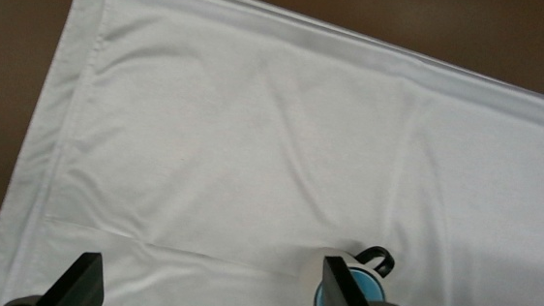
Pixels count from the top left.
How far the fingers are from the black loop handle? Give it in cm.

38.9 cm

